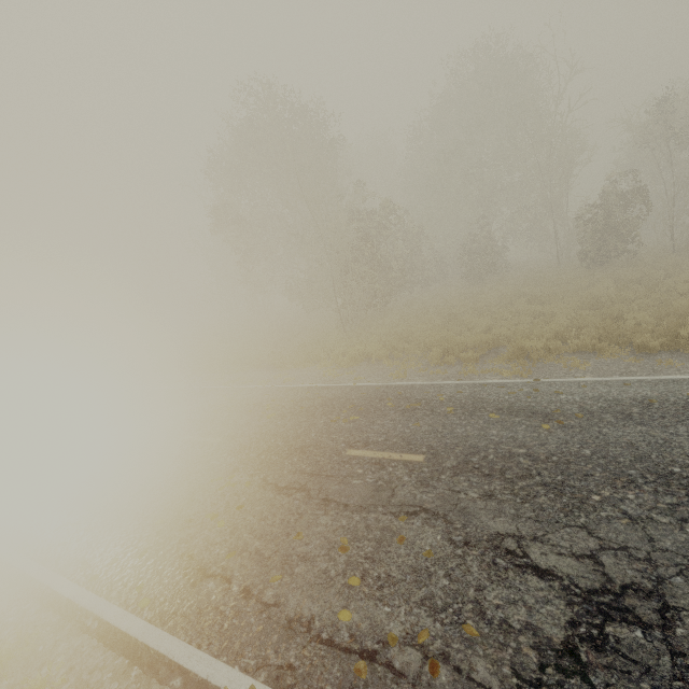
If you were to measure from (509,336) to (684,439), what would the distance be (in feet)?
23.6

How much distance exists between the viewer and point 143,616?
4.23 meters

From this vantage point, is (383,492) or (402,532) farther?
(383,492)

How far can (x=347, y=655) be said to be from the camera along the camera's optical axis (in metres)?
3.31

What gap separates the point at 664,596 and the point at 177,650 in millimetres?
4887

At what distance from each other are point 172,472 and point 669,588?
790 cm

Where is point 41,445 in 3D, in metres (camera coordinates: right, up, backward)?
(-9.59, -3.18, -10.90)

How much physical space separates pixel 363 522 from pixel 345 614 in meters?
1.24

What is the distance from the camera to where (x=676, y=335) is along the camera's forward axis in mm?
8422

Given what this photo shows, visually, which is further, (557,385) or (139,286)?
(139,286)

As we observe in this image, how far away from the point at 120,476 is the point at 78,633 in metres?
3.85

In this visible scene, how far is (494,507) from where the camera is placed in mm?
4547

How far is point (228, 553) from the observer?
15.8ft

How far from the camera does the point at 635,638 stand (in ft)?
9.55

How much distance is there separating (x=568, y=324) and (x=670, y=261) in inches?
411

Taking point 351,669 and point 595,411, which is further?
point 595,411

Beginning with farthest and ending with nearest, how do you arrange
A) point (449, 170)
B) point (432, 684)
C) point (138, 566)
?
point (449, 170) → point (138, 566) → point (432, 684)

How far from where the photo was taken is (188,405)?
11672 mm

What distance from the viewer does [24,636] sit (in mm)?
4488

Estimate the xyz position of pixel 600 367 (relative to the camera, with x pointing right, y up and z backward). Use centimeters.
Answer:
(623, -56, -840)

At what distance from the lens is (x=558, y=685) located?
2.75 m

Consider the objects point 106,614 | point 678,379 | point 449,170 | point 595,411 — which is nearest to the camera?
point 106,614

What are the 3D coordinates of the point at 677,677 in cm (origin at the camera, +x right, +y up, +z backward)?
(255, -255, -263)
